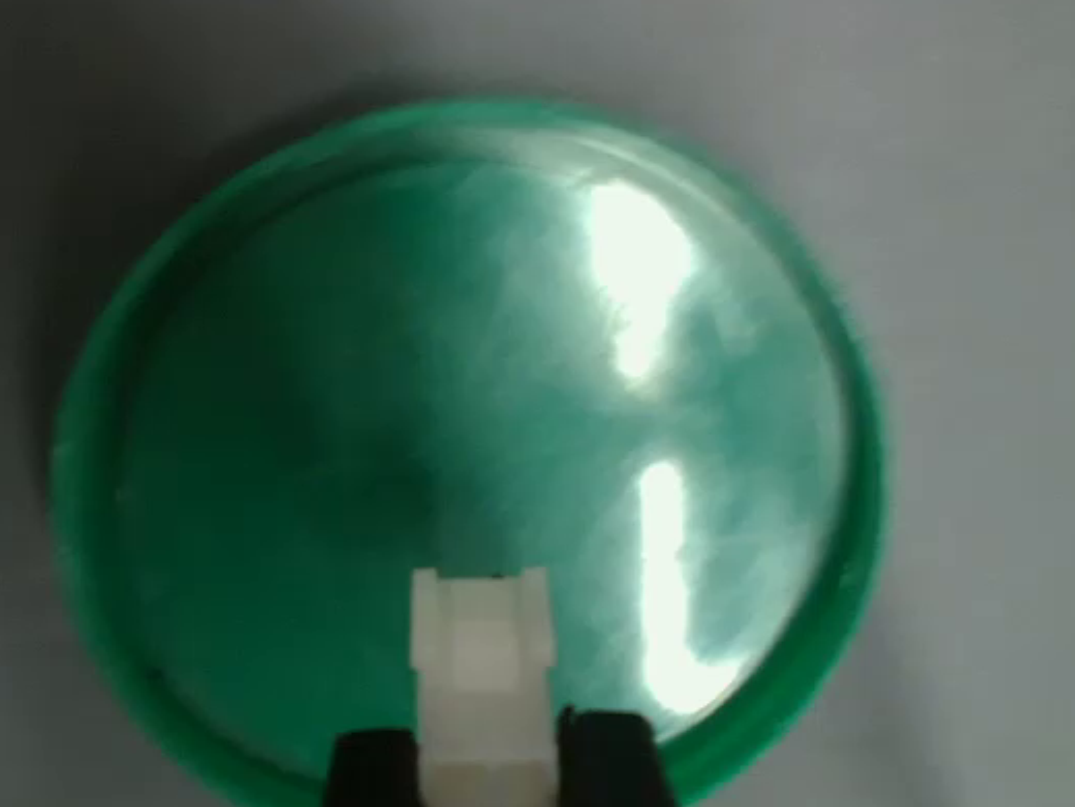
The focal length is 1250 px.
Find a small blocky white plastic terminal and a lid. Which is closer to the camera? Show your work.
Small blocky white plastic terminal: pixel (482, 677), depth ~ 10.1 cm
Lid: pixel (466, 460), depth ~ 14.2 cm
Depths: 10.1 < 14.2
Closer: small blocky white plastic terminal
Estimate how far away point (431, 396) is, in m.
0.140
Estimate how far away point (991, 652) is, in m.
0.152
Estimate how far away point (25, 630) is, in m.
0.149
